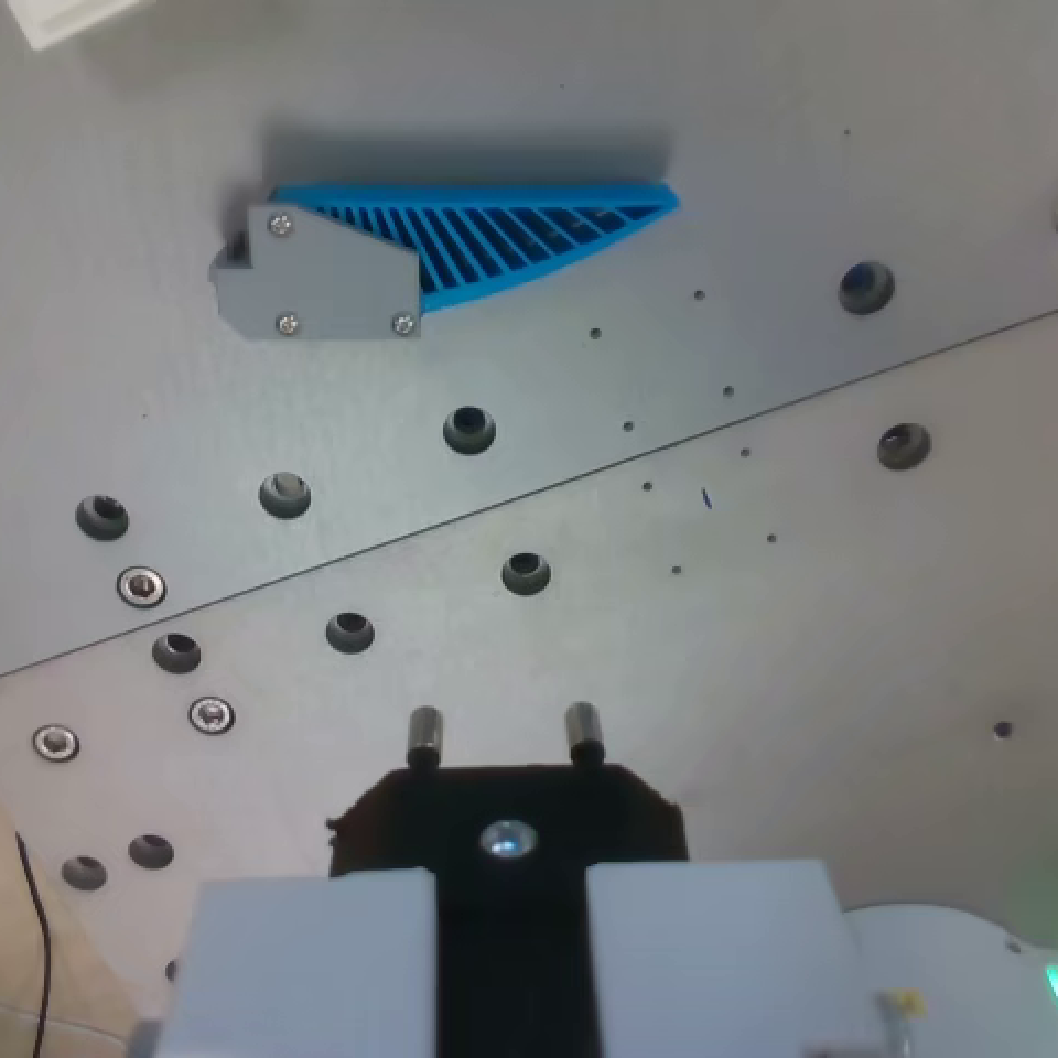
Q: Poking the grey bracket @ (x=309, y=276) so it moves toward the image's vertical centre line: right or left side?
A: Left
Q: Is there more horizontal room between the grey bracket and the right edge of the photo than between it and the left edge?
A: Yes
